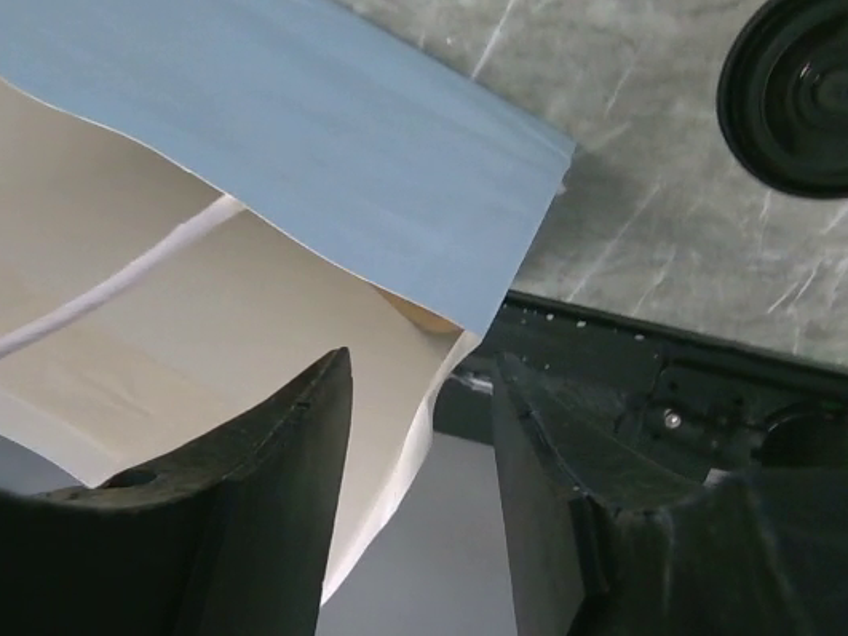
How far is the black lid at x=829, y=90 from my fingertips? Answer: ~199 mm
